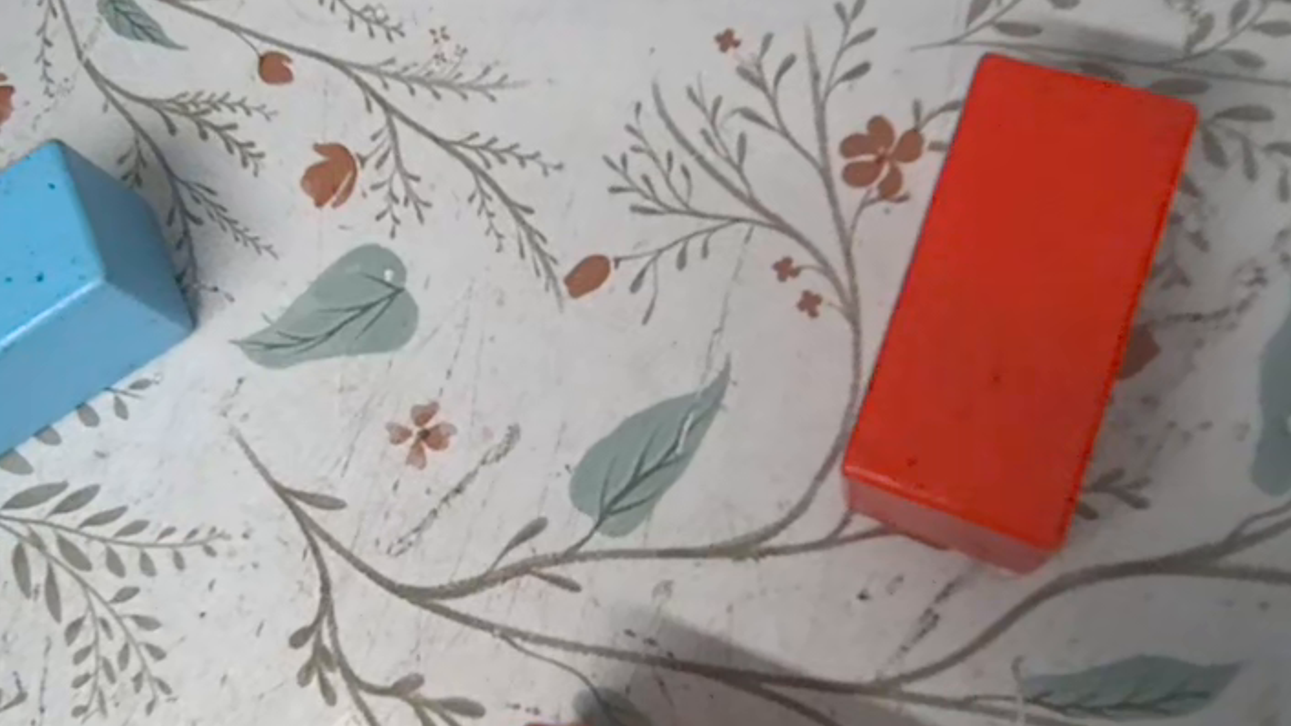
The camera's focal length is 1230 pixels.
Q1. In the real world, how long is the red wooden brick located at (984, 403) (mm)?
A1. It's about 63 millimeters long.

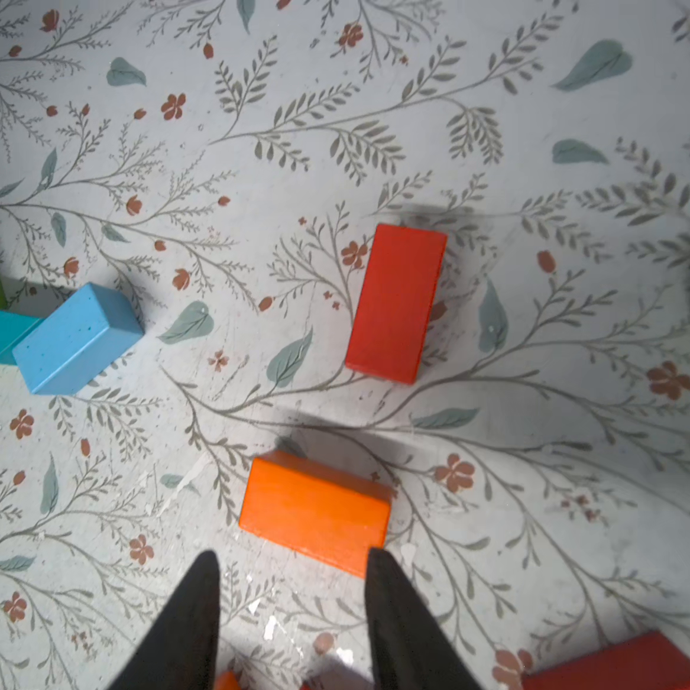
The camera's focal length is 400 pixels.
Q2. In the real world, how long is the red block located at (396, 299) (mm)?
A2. It's about 59 millimeters long.

